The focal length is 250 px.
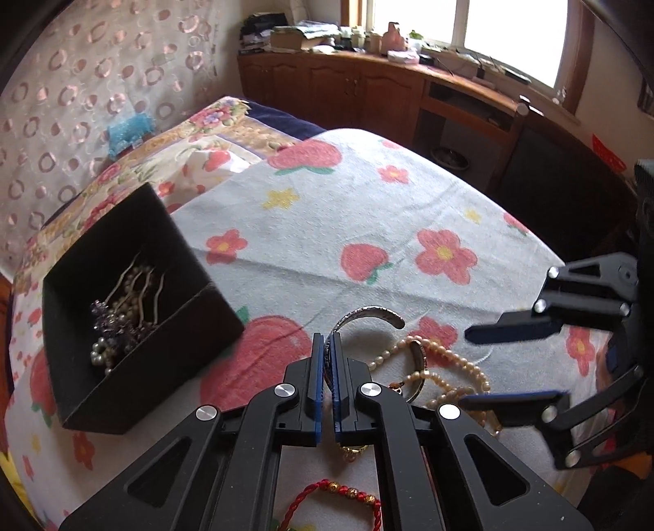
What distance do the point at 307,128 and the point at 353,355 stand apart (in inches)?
36.71

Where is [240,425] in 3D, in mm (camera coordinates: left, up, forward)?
(25, -43, 61)

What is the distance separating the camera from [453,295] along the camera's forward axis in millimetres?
163

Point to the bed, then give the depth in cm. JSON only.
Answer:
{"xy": [368, 229], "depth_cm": 19.3}

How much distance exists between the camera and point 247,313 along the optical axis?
0.155 meters

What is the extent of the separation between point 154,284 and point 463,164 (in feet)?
5.212

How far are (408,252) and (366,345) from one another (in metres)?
0.080

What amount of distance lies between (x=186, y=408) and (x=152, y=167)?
3.325 feet

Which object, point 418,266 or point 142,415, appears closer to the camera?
point 142,415

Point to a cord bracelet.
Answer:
(339, 490)

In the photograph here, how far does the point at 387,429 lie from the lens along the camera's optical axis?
0.060m

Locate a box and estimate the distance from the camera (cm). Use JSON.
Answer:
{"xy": [139, 311], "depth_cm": 14.1}

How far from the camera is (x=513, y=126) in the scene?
15.64 inches

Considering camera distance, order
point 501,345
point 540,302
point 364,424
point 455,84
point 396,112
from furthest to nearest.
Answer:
1. point 396,112
2. point 455,84
3. point 501,345
4. point 540,302
5. point 364,424

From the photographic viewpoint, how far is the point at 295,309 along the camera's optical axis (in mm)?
157

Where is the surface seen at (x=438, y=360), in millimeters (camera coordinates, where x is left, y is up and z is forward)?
(-69, -51, 139)

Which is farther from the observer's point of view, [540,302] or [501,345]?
[501,345]

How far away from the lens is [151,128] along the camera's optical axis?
3.857 ft

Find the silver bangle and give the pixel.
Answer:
[370,315]

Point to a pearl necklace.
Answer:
(461, 362)

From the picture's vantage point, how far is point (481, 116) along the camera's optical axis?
76.2 cm

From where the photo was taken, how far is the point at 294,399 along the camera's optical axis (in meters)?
0.076
